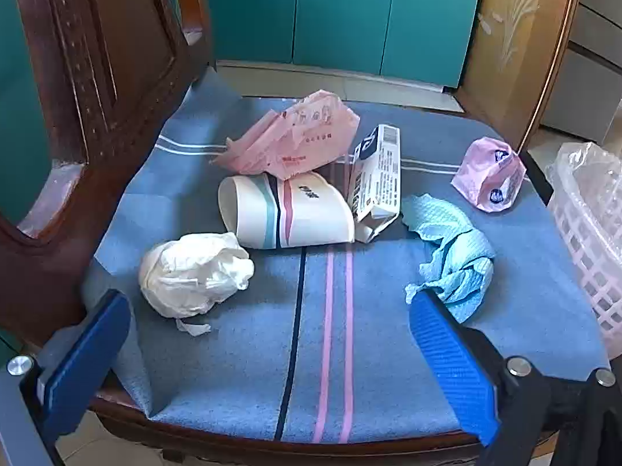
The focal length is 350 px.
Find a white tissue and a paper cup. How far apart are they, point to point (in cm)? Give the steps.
White tissue: pixel (194, 272), depth ≈ 20.5 cm
Paper cup: pixel (268, 212), depth ≈ 23.9 cm
Offset across the image ≈ 5.6 cm
Depth offset = 23.9 - 20.5 = 3.4 cm
Straight-line distance = √(offset across the image² + depth offset²) = √(5.6² + 3.4²) = 6.6 cm
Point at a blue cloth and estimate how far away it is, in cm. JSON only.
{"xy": [460, 272], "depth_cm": 21.4}
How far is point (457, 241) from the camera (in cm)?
23.1
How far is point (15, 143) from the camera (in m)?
0.49
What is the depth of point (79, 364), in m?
0.07
